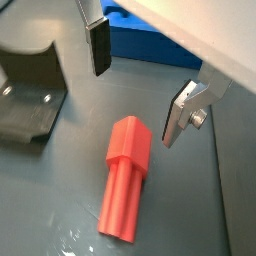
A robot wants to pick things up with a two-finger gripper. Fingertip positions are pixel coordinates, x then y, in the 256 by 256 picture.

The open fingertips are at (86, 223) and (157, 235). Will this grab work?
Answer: No

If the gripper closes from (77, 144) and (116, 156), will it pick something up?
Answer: No

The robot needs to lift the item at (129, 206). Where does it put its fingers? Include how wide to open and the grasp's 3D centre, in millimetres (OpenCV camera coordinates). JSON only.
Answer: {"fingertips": [[98, 178], [161, 153]], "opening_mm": 84, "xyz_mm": [8, 35, 195]}

